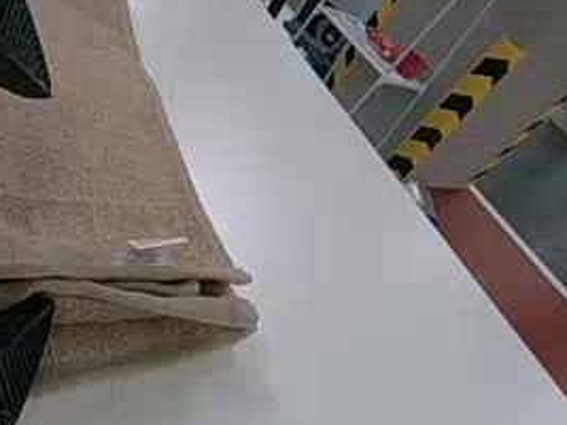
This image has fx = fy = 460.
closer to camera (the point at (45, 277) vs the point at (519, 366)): the point at (45, 277)
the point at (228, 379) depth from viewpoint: 9.0in
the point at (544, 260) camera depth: 112.2in
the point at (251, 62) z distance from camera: 19.3in
